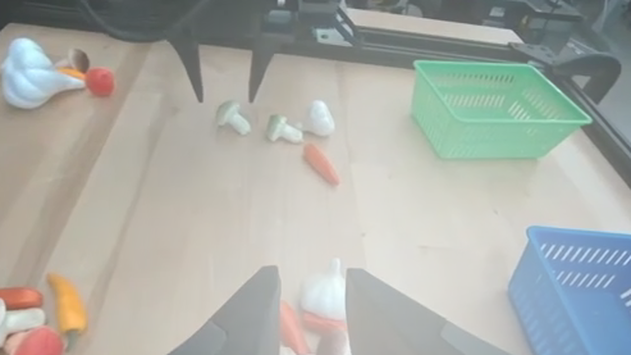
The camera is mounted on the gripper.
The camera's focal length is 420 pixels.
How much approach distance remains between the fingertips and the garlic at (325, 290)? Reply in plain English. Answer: 147 mm along the approach axis.
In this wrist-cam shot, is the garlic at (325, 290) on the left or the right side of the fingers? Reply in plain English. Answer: Hmm, right.
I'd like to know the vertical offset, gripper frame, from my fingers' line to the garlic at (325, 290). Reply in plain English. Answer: The garlic at (325, 290) is 89 mm down.
